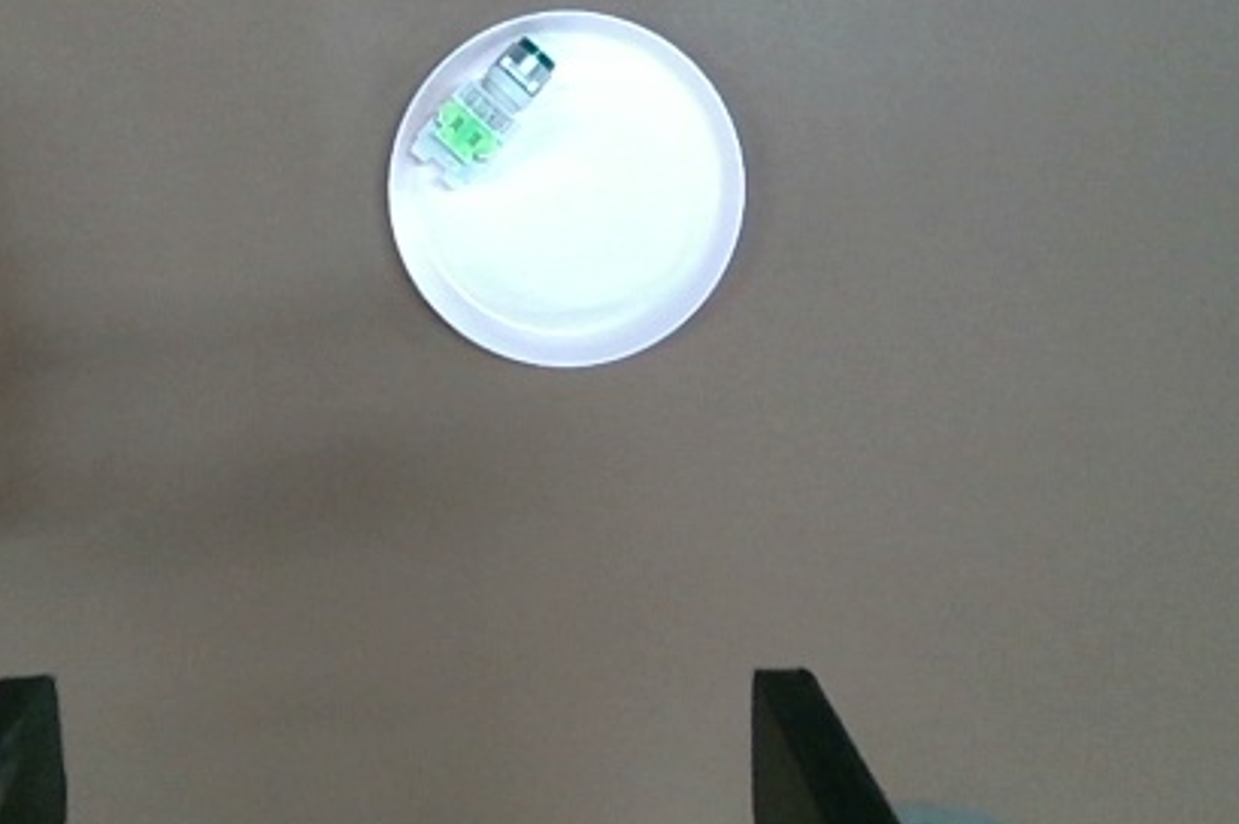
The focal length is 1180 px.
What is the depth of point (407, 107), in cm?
62.0
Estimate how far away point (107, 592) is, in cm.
65.5
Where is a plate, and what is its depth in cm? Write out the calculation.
Position in the image: (583, 246)
Opposite edges: (389, 189), (743, 189)
Span in the image = 743 - 389 = 354 px
Real span: about 18.4 cm
Distance = focal length * real span / span in the image = 1180 * 18.4 / 354 = 61.3 cm
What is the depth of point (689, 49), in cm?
61.2
